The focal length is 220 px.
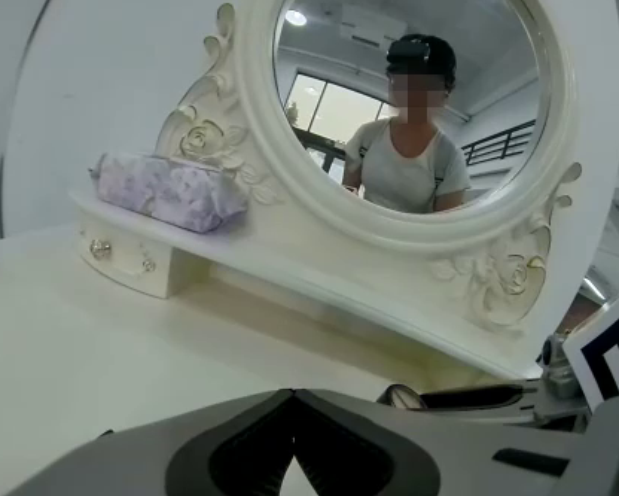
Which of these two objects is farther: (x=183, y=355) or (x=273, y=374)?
(x=273, y=374)

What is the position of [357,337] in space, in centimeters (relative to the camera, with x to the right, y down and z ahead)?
(7.5, 13.3, 31.8)

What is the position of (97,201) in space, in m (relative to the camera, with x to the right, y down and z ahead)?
(-0.235, -0.061, 0.193)

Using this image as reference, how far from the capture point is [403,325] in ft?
0.665

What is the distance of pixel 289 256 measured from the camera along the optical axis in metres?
0.267

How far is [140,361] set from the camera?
14.1cm

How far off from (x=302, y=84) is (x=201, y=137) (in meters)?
4.707

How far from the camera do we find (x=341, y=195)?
0.283m

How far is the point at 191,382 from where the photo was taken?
0.146 metres

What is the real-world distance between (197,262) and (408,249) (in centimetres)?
27.9

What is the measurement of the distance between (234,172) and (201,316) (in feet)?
0.646

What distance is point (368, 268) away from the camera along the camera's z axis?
12.13 inches

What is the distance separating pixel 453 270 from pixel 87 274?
487 millimetres

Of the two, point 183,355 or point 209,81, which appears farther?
point 209,81

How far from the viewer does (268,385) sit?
0.177 m

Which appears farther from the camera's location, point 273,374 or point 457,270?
point 457,270

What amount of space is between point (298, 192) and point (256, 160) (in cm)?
7.5

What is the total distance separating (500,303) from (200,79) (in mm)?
559

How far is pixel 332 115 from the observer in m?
3.889

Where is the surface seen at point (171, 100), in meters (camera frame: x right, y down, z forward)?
(-0.200, -0.231, 0.281)

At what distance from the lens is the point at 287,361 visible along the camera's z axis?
218 millimetres

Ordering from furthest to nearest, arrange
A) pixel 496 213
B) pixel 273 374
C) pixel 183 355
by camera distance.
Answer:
pixel 496 213, pixel 273 374, pixel 183 355

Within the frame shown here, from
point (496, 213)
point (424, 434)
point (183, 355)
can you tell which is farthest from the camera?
point (496, 213)
